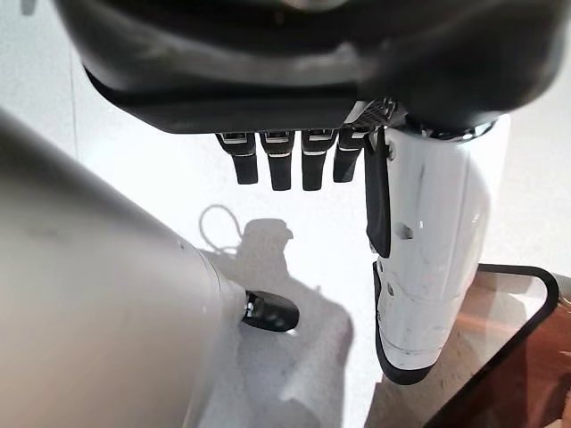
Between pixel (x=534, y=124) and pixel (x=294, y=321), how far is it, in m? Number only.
0.807

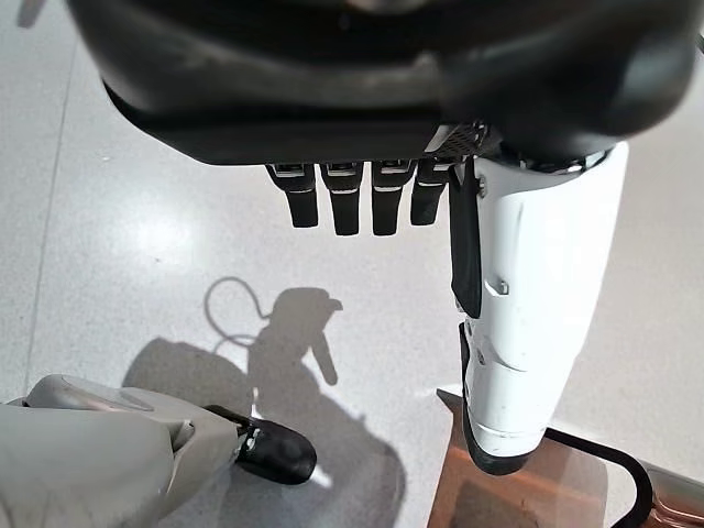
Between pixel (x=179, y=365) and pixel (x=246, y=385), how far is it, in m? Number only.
0.096

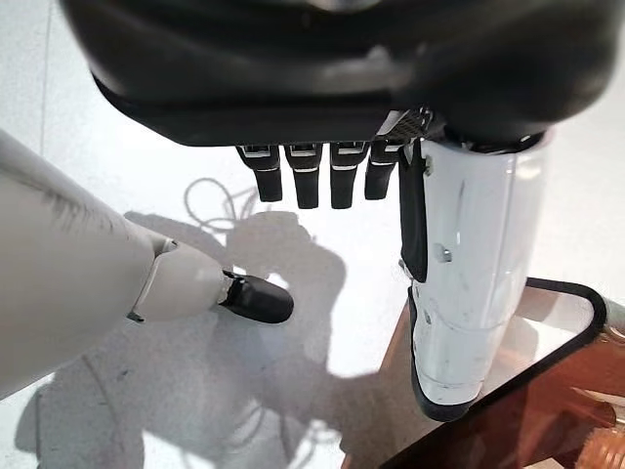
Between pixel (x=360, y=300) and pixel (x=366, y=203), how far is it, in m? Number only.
0.174

